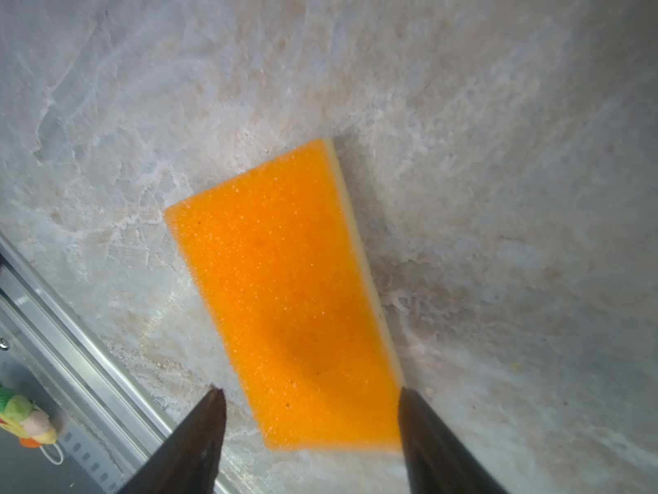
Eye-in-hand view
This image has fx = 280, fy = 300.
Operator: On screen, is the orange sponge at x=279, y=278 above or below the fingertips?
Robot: above
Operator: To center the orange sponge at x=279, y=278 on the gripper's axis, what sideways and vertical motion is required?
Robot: left: 0.011 metres, then up: 0.030 metres
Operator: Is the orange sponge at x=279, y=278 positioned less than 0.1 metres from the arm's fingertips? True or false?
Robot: true
